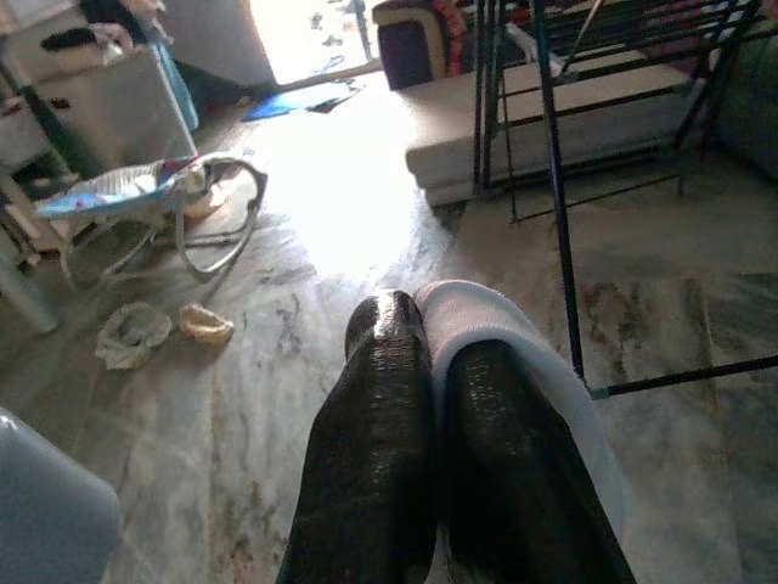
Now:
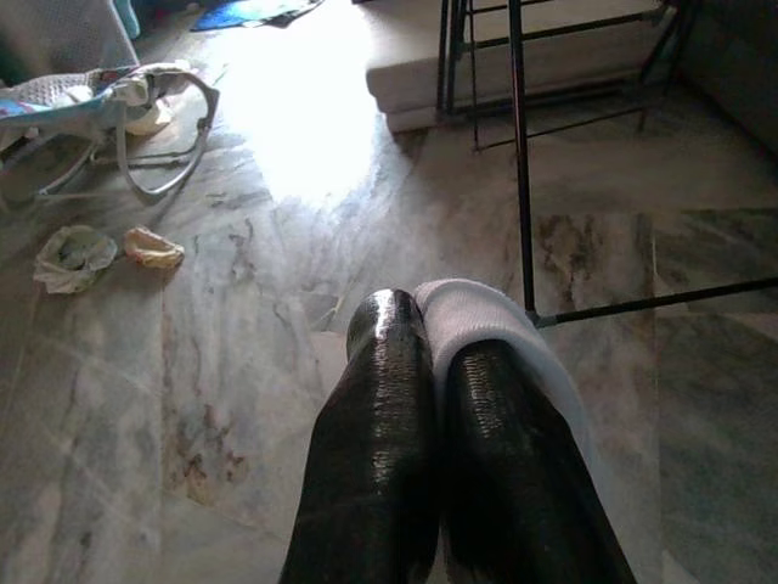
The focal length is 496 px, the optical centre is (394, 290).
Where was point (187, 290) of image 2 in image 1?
[236, 364]
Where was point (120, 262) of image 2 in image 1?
[174, 337]
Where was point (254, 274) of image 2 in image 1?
[300, 348]
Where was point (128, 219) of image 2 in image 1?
[182, 296]
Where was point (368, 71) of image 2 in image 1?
[407, 150]
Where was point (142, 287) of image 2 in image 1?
[194, 362]
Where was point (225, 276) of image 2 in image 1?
[272, 351]
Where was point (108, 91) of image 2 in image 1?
[171, 182]
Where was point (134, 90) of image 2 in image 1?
[193, 179]
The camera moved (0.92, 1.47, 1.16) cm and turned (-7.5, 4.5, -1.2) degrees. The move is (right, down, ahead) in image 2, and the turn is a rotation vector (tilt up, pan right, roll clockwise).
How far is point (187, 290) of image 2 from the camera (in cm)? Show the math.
In image 1: (236, 364)
Lens distortion: small
Corrected for the turn = (236, 364) rotated by (7.5, -4.5, 1.2) degrees = (193, 296)
Shift in x = 193 - 187 = 6 px, too small to triangulate
Estimated depth ≈ 106.1 cm
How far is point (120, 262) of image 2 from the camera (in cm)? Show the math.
In image 1: (174, 337)
Lens distortion: small
Corrected for the turn = (174, 337) rotated by (7.5, -4.5, 1.2) degrees = (126, 267)
Shift in x = 126 - 120 = 6 px, too small to triangulate
Estimated depth ≈ 115.2 cm
